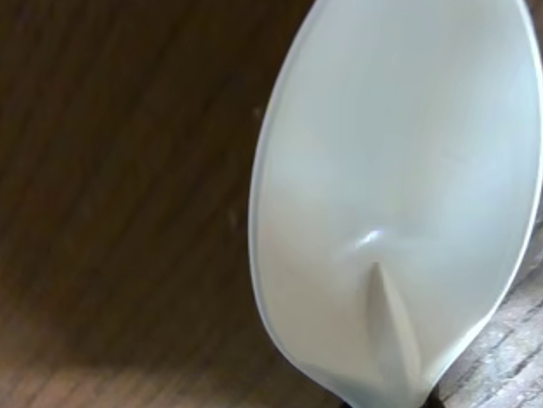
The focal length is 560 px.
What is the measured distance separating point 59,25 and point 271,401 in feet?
0.21

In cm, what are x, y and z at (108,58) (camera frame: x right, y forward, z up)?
(-2.1, 8.0, 1.9)

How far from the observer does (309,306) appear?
84mm

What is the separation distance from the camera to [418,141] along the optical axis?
0.07m

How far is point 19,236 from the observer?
9.2 centimetres

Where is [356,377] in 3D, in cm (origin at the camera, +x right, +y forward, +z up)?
(1.3, 8.5, -2.7)

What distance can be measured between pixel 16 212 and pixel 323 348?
4.9cm

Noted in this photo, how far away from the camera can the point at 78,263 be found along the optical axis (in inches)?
3.63

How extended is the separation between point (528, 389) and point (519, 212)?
0.03 meters

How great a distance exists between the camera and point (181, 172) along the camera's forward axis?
0.08 m

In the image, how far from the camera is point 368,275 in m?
0.08

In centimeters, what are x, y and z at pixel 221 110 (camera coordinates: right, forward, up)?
(-0.6, 7.9, 1.2)

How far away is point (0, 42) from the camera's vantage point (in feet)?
0.27

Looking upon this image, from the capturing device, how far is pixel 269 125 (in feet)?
0.25

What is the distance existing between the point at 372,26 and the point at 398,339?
45mm

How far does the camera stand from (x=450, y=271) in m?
0.08

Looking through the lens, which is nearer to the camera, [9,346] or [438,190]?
[438,190]

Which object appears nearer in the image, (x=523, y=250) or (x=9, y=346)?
(x=523, y=250)

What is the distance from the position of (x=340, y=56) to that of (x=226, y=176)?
2.4cm

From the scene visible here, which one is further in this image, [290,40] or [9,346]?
[9,346]

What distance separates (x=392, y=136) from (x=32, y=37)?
48mm
